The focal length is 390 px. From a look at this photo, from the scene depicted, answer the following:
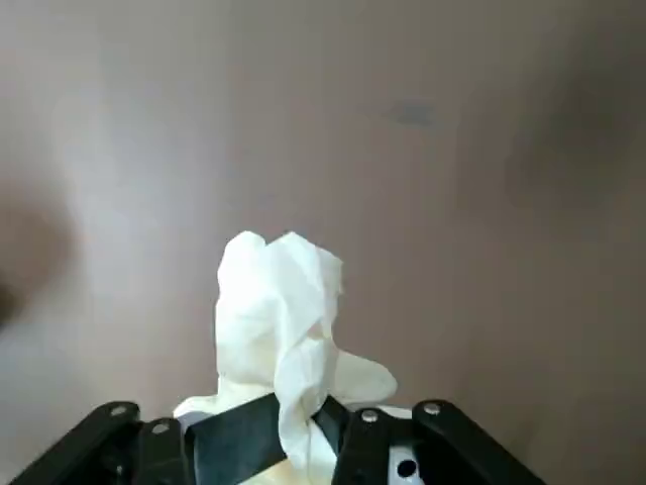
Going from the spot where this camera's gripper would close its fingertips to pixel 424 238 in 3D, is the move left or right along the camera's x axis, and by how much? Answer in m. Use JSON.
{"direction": "right", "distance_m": 0.111}

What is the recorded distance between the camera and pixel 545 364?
0.437m

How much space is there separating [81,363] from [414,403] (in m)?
0.433

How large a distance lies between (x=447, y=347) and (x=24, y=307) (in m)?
0.521

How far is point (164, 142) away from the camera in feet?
1.297

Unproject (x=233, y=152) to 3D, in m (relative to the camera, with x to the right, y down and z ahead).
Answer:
(-0.091, -0.092, 0.391)

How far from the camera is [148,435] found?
0.099m

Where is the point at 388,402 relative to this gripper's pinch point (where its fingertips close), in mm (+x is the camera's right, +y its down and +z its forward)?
(87, 140, 323)

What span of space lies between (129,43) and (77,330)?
13.77 inches

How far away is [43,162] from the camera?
0.416 meters

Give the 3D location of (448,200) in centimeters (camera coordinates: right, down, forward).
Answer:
(12.2, -4.3, 38.5)

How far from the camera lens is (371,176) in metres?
0.385

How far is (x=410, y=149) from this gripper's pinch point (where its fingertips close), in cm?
27.6

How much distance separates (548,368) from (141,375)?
49.8 cm

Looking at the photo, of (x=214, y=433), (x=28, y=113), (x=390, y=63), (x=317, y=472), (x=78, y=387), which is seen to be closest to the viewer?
(x=317, y=472)

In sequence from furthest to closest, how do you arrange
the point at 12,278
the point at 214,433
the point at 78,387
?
the point at 78,387 → the point at 12,278 → the point at 214,433

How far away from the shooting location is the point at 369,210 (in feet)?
1.304

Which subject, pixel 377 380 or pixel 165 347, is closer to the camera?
pixel 377 380

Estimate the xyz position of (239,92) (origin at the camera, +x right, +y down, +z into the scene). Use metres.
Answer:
(-0.080, -0.144, 0.370)

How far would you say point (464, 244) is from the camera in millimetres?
398

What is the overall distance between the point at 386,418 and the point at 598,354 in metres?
0.434

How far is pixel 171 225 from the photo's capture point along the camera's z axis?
0.427 m

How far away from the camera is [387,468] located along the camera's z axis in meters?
0.085

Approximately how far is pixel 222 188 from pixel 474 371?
13.79 inches

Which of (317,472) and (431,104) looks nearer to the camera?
(317,472)

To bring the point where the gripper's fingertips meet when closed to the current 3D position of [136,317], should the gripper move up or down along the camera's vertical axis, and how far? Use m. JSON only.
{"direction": "down", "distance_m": 0.035}

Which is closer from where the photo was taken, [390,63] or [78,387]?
[390,63]
